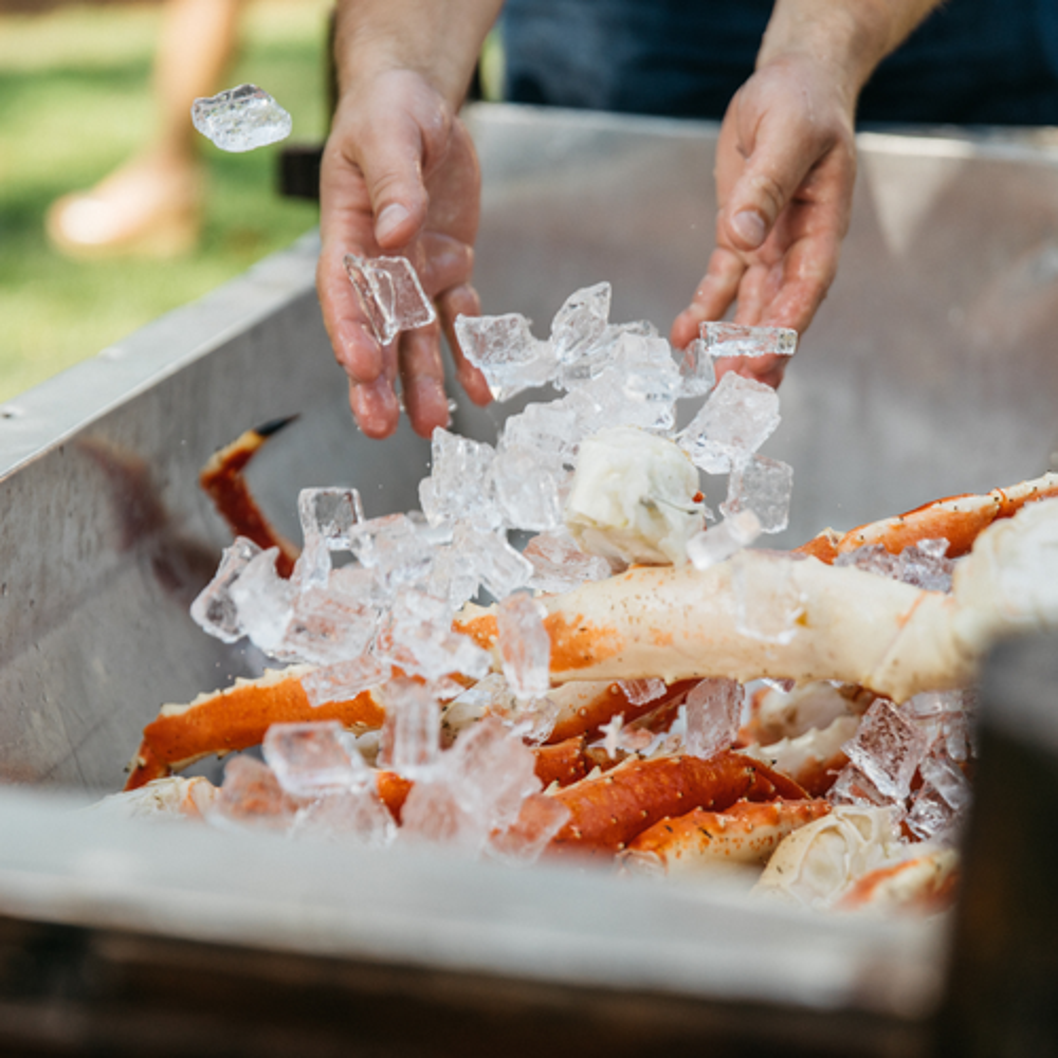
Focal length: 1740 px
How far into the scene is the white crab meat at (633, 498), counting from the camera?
687 mm
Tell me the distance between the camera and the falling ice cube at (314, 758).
650 mm
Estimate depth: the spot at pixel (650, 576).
706 mm
